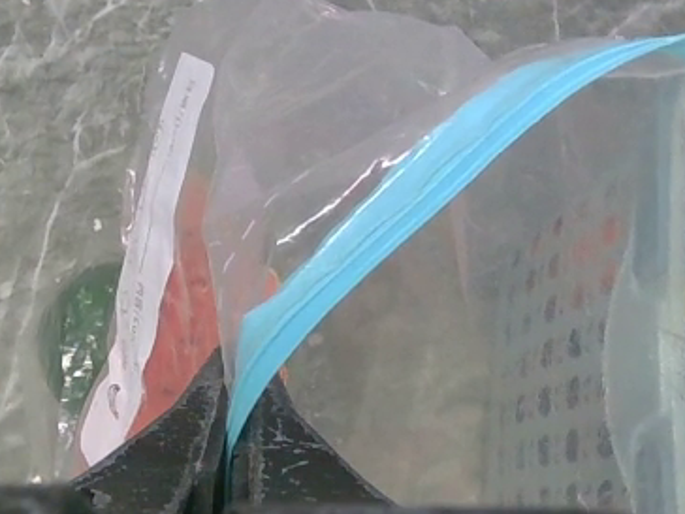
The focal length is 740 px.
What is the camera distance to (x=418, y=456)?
1.277ft

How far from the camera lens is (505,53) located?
1.632 feet

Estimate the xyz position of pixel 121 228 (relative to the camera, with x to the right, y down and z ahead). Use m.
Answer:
(-0.116, -0.015, 0.379)

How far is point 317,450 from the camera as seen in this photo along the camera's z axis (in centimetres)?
9.4

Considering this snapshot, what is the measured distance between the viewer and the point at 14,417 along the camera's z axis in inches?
13.09

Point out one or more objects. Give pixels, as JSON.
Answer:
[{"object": "blue zipper strip", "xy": [465, 149]}]

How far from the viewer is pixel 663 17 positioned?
55.4 centimetres

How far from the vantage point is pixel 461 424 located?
39.4 centimetres

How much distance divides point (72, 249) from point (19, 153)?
6.0 centimetres

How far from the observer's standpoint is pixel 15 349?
0.342 m

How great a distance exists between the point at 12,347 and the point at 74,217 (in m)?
0.074

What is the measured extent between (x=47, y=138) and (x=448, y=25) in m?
0.265

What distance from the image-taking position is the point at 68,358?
349mm

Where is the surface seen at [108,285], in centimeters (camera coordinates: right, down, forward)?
(-11.9, 1.4, 36.6)
